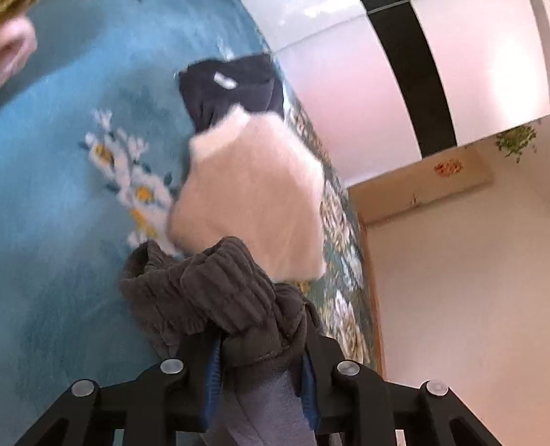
Is the dark grey garment located at (211, 292) further back in the scene than the cream sweater located at (251, 195)?
no
Is the spot at (420, 199) further back in the scene than the wardrobe located at (396, 51)?
yes
Is the spot at (420, 188) further back in the scene than the dark navy garment located at (232, 89)?
yes
Is the spot at (397, 375) further back in the scene than the spot at (250, 148)?
yes
Is the spot at (389, 124) further back in the scene than the spot at (176, 319)?
yes
How far into the scene is the spot at (506, 286), counting from the camera?
6.1 feet
